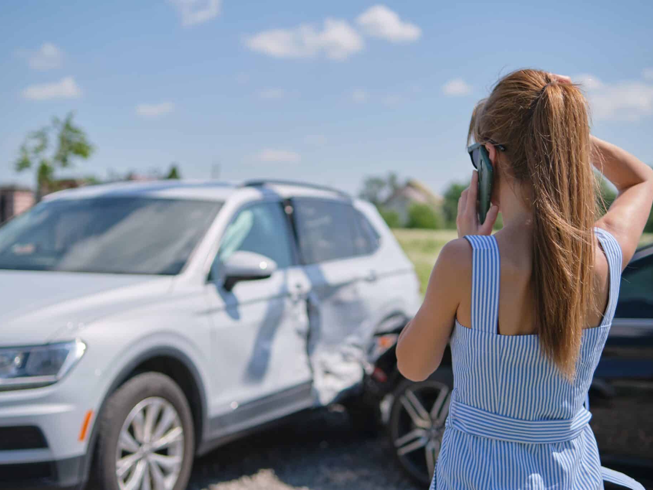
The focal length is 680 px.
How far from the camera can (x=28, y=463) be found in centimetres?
290

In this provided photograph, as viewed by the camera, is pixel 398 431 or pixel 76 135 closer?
pixel 398 431

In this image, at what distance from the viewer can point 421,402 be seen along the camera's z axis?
4.23 meters

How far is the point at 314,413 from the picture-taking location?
468 cm

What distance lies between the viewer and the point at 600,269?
5.22 ft

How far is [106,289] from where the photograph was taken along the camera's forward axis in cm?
346

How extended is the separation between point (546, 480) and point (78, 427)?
85.0 inches

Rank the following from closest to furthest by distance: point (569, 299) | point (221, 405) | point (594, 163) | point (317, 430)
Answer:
point (569, 299), point (594, 163), point (221, 405), point (317, 430)

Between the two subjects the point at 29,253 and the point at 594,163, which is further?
the point at 29,253

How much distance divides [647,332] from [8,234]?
13.3 ft

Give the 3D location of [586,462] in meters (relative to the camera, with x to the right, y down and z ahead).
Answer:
(0.63, 0.52, 1.64)

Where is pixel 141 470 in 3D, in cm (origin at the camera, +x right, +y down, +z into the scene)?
(-91, 110, 331)

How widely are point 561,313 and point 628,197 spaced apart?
23.3 inches

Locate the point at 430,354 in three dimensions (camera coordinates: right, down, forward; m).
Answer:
(0.24, 0.26, 1.59)

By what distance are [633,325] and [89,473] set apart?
9.59 feet

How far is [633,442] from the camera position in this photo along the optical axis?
11.9ft

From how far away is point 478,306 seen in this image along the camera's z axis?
4.87 feet

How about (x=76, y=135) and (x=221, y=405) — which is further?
(x=76, y=135)

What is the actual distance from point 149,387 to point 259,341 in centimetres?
94

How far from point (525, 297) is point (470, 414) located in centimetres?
31

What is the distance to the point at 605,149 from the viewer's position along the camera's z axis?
189 cm

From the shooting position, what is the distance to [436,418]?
4.14m

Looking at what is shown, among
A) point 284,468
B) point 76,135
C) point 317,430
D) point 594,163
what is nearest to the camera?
point 594,163
